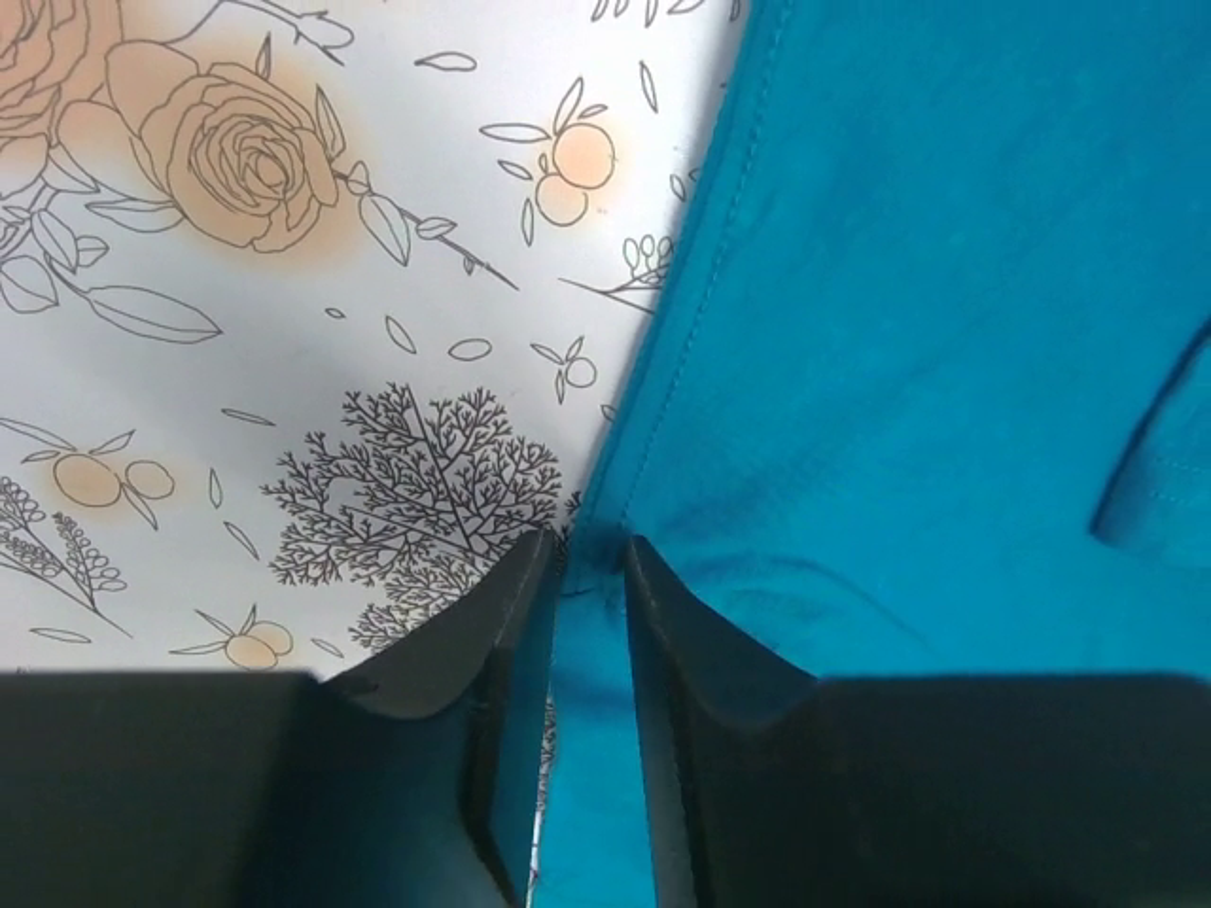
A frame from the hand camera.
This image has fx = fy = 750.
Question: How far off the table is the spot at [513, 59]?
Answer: Roughly 0.0 cm

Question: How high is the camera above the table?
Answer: Roughly 12.6 cm

